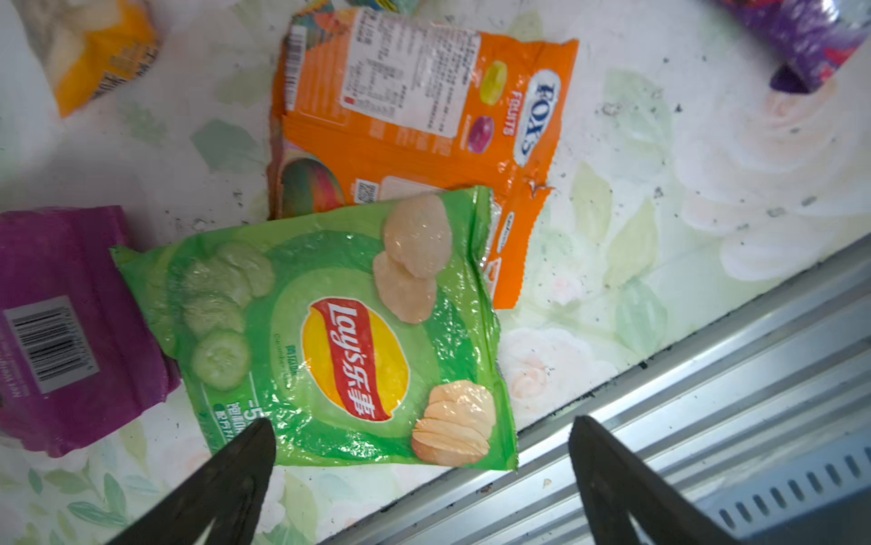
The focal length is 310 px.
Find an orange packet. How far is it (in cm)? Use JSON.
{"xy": [413, 106], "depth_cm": 15.2}
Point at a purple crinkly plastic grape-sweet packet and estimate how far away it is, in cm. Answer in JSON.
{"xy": [86, 371], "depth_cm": 18.3}
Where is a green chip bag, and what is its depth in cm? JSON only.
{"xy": [325, 322], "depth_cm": 18.8}
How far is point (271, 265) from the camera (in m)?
0.182
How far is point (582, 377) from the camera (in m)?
0.200
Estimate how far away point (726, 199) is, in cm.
16.7
